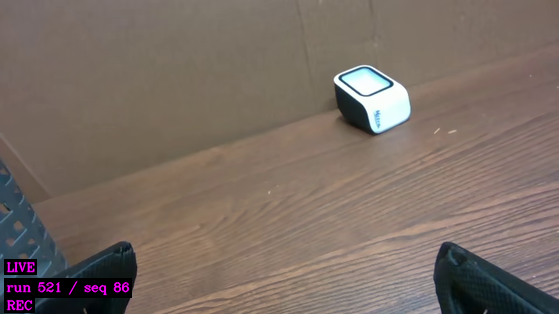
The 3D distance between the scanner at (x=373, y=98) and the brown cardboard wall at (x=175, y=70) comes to 36.7 centimeters.
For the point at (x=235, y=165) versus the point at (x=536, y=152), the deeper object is the point at (x=235, y=165).
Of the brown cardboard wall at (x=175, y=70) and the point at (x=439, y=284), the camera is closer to the point at (x=439, y=284).
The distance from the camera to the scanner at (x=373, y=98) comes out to 47.1 centimeters.
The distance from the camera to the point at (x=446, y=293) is 8.1 centimeters.
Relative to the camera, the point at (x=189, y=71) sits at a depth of 54.5 centimeters.
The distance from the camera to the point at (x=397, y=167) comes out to 39.7 centimeters.
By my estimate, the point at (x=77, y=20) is 47.8 centimeters from the camera.
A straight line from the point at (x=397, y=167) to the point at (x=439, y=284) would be 33.4 centimeters long.
